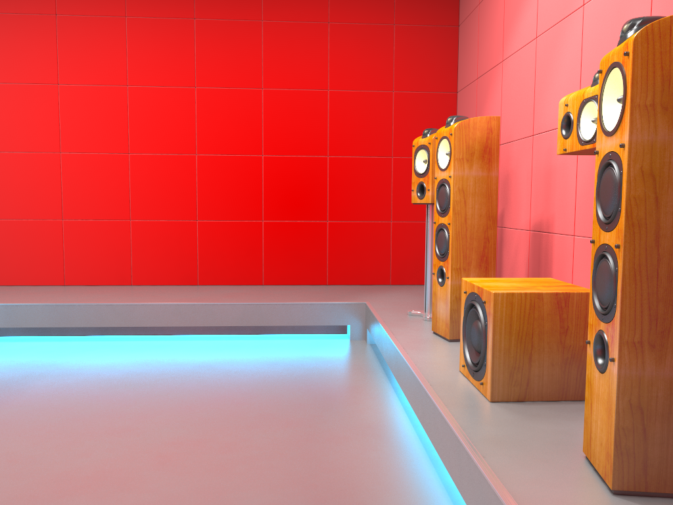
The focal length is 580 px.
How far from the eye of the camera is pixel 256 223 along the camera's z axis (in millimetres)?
4491

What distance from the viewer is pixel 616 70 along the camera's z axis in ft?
4.26

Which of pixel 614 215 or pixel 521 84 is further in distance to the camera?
pixel 521 84

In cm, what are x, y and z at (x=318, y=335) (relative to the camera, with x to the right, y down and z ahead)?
(-12, 56, 395)

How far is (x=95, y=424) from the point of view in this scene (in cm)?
233

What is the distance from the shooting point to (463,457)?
5.13 ft

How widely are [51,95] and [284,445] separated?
11.3ft

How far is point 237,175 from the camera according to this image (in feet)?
14.6

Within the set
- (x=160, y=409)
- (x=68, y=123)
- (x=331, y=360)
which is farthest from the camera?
(x=68, y=123)

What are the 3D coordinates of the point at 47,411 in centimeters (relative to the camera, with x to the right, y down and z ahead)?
(-123, 67, 247)

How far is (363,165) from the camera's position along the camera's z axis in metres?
4.51

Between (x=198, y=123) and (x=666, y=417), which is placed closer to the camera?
(x=666, y=417)

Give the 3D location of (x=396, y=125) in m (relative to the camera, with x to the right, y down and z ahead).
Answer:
(0.46, -0.98, 4.50)

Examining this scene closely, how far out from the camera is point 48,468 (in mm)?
1943

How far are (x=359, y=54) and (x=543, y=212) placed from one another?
217cm

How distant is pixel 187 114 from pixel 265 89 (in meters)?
0.61

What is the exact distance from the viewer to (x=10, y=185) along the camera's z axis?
4343 millimetres

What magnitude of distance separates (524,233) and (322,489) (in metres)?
1.92

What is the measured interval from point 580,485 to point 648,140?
779 millimetres

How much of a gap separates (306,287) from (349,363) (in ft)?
4.30

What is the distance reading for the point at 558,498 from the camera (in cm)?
127

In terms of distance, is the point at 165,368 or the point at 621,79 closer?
the point at 621,79

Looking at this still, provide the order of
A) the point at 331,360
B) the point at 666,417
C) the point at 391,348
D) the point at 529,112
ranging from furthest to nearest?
1. the point at 331,360
2. the point at 529,112
3. the point at 391,348
4. the point at 666,417
